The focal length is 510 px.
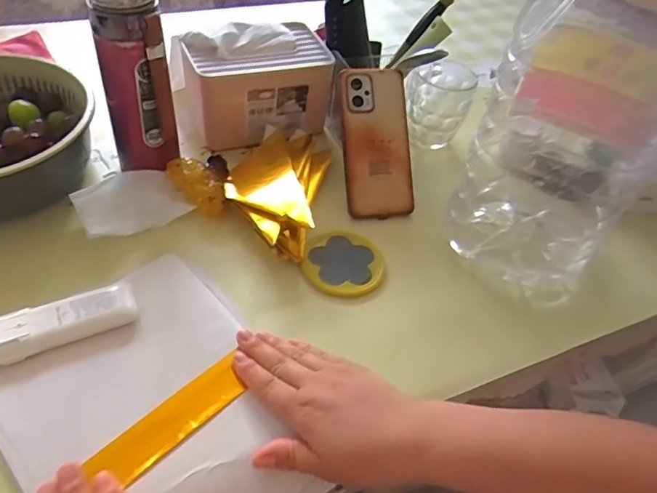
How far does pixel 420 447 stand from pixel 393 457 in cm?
2.0

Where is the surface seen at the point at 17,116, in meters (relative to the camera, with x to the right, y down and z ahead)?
(-0.344, -0.143, 0.552)

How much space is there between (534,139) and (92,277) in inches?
19.80

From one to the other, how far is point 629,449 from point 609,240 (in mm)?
268

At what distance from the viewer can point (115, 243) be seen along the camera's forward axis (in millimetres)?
494

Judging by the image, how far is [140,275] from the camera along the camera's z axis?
1.544 feet

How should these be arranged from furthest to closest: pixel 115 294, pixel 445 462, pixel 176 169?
pixel 176 169 > pixel 115 294 > pixel 445 462

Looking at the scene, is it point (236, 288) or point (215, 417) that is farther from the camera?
point (236, 288)

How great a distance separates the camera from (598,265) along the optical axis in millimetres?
534

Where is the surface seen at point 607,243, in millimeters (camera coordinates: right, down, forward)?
(297, -3, 548)

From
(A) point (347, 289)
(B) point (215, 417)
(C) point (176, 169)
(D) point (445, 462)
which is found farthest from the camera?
(C) point (176, 169)

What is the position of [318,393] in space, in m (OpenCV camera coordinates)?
(-0.007, 0.108, 0.373)

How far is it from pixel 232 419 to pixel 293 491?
0.069 meters

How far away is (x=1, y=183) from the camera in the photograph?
1.565 feet

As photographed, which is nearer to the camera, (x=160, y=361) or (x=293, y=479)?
(x=293, y=479)

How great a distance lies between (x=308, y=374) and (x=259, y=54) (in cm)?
38.9

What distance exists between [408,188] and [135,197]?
0.293 metres

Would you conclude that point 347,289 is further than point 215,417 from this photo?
Yes

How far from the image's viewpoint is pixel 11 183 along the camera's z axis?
481 mm

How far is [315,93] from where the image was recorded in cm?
62.4

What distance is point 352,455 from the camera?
353 millimetres

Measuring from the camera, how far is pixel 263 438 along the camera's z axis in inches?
14.95

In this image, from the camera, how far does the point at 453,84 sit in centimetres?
66.2
